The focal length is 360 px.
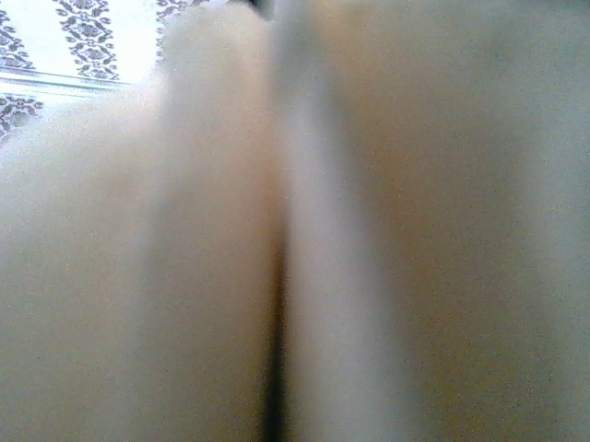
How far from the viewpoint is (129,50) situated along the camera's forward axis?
60.6 cm

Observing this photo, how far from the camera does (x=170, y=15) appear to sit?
0.532 meters

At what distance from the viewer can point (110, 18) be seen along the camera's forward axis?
0.532 m

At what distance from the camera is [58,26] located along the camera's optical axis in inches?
21.38

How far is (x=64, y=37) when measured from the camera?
22.28 inches

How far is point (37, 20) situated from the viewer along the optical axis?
530 mm

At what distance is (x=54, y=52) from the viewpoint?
1.973 feet

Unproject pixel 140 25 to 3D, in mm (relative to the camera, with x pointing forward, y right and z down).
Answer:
(550, -237, -306)

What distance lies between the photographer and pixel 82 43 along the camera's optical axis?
582 mm

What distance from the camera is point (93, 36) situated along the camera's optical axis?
56.7cm
